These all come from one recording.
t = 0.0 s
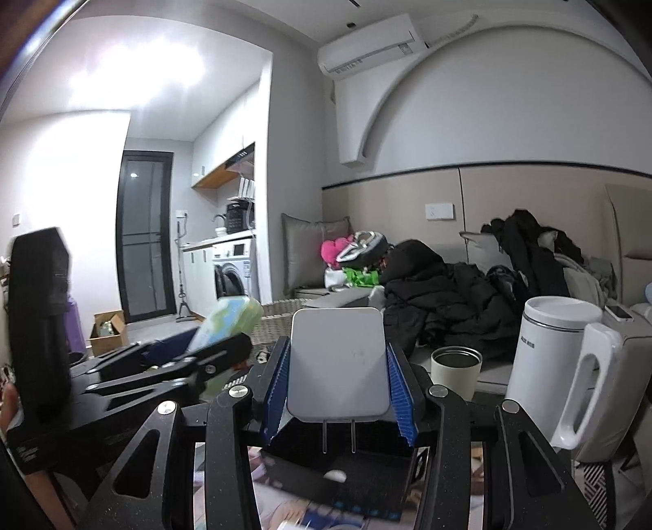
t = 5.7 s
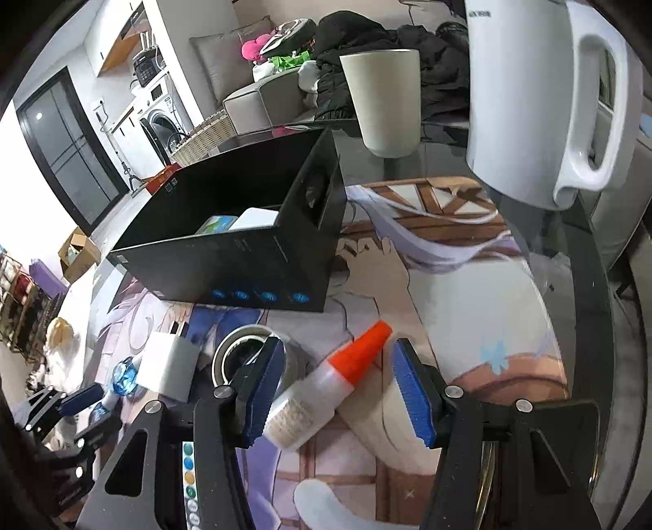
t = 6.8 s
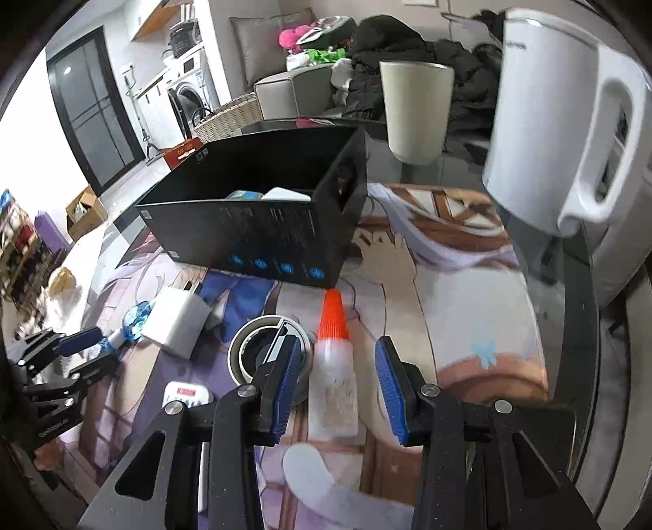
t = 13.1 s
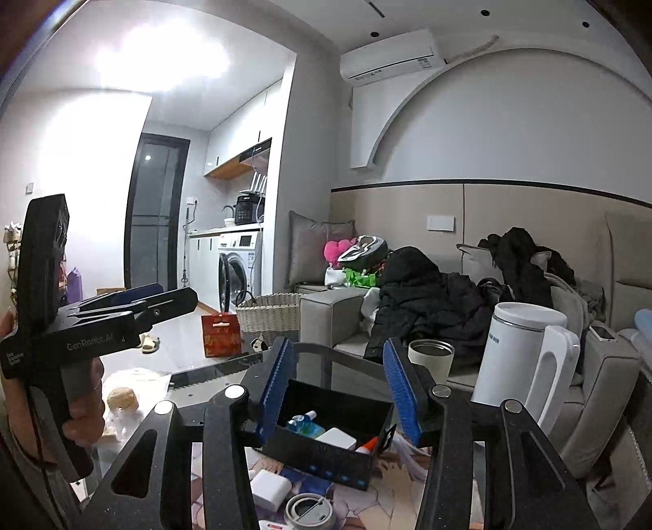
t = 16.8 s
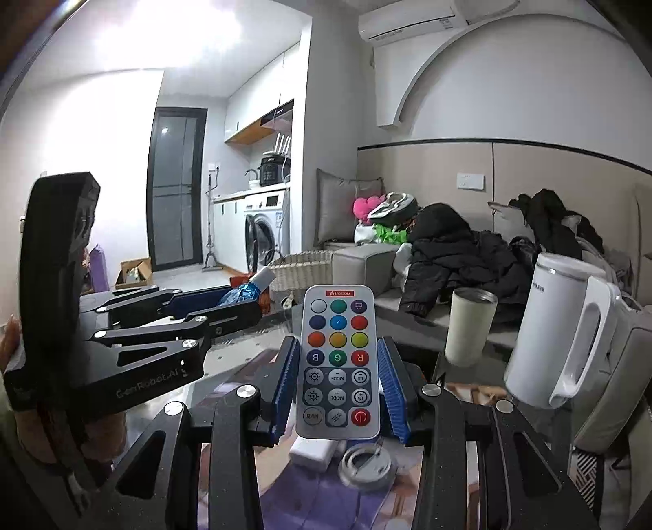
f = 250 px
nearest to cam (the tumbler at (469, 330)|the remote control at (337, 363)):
remote control
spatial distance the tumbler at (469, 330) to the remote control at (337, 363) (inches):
13
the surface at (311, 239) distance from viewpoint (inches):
64
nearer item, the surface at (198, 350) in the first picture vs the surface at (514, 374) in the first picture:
surface at (198, 350) in the first picture
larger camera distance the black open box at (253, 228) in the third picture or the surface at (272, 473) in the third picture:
black open box at (253, 228) in the third picture
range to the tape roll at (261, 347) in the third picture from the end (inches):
5
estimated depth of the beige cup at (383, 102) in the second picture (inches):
8
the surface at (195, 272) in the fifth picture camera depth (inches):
106
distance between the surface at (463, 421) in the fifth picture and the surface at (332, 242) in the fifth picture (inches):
62
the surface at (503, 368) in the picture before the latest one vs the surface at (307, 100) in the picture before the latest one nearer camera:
surface at (503, 368) in the picture before the latest one
